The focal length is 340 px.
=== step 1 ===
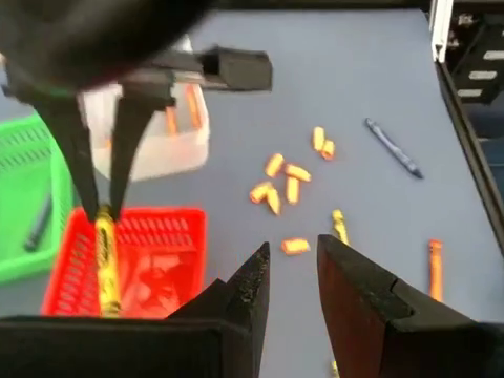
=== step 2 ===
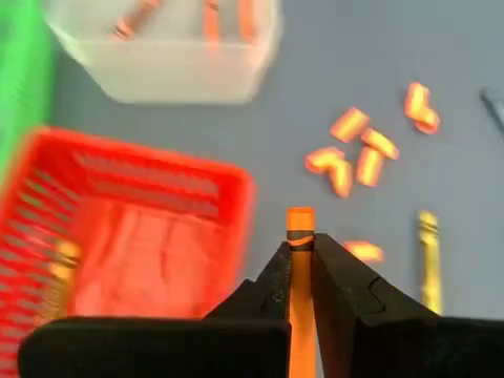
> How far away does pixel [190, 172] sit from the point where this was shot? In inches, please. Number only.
6.8
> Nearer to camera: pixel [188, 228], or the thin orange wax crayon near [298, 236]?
thin orange wax crayon near [298, 236]
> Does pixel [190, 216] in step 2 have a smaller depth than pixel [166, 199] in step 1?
Yes
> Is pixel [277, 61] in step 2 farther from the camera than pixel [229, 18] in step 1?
No
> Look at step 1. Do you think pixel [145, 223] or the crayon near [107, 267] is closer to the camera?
crayon near [107, 267]
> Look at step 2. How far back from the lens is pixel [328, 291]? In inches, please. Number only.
2.8
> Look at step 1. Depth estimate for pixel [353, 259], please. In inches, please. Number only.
3.4
